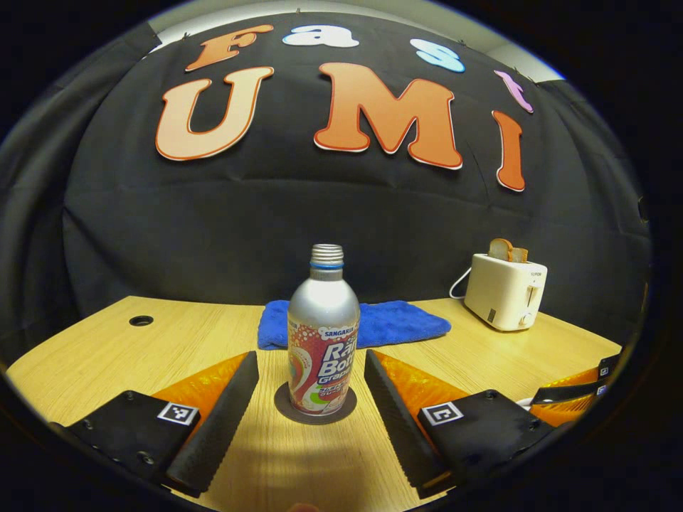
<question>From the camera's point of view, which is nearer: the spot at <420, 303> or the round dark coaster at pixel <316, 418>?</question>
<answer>The round dark coaster at pixel <316, 418>.</answer>
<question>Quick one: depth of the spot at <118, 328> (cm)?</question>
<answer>23.8 cm.</answer>
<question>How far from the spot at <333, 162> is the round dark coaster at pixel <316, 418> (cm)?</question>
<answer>46.3 cm.</answer>
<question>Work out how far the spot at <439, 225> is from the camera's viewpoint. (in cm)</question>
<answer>50.5 cm.</answer>
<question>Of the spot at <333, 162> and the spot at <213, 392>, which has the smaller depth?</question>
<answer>The spot at <213, 392>.</answer>
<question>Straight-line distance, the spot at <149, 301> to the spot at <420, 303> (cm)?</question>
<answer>67.2 cm.</answer>
